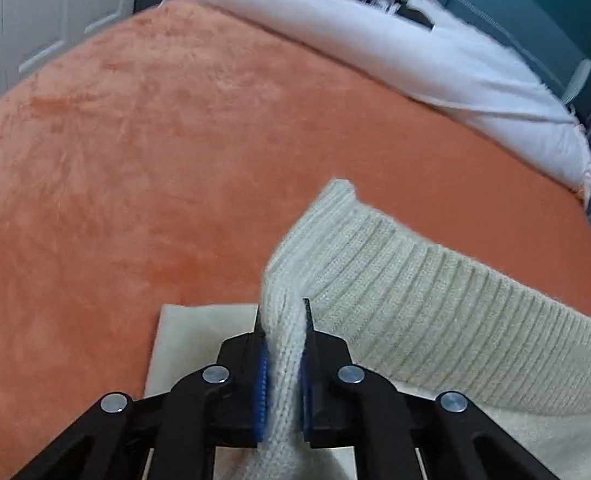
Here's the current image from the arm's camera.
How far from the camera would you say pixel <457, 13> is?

1.165 m

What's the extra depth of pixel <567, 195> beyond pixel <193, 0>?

0.413 m

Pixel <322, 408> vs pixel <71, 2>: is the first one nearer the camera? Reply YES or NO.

YES

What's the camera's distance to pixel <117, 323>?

0.189 m

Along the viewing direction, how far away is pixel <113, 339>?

0.182 m

